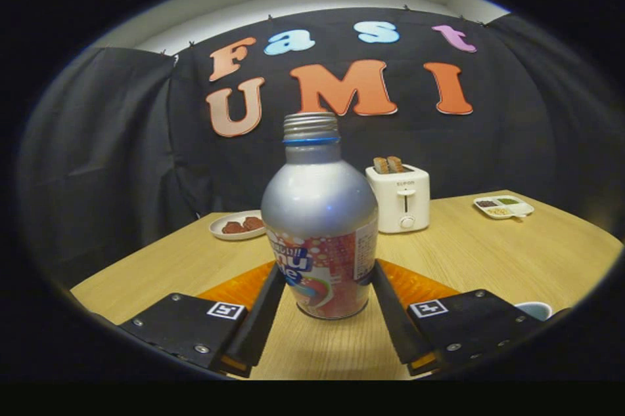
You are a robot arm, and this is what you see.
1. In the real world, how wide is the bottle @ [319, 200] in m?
0.061 metres
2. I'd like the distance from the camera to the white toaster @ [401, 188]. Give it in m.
0.413 metres
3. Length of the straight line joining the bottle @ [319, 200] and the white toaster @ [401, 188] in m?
0.354 metres
